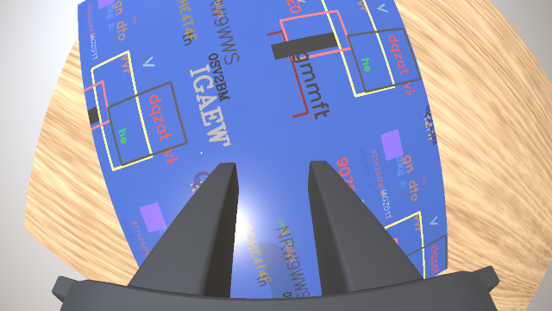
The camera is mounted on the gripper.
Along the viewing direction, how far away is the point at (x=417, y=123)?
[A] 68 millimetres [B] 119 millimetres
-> B
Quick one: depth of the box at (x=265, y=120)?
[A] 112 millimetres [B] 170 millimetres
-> A
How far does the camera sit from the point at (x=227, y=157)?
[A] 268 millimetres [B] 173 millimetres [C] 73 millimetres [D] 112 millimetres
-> D
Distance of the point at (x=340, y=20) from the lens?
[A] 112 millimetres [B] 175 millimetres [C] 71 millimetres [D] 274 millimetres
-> A
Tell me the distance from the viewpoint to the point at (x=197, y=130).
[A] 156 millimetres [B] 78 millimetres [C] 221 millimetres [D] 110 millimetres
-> D
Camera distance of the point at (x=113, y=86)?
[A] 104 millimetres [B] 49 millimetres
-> A
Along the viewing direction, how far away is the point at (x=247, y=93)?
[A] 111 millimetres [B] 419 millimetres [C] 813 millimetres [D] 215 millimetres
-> A
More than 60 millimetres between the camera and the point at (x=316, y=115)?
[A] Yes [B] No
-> A
